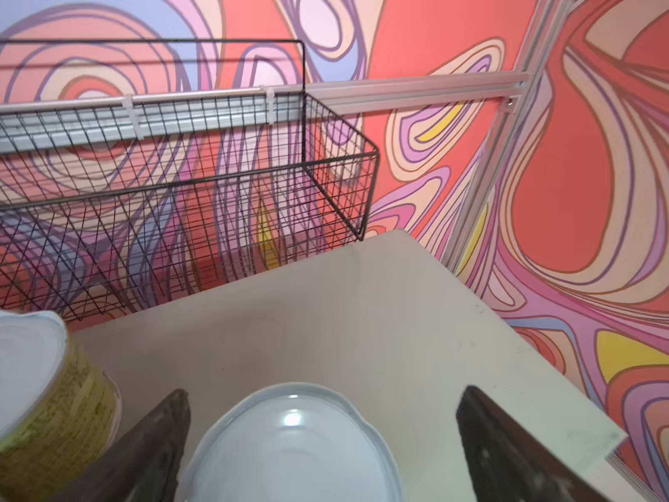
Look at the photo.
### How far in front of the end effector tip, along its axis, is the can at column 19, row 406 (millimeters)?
12

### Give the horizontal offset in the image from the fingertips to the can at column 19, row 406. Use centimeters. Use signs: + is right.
-12

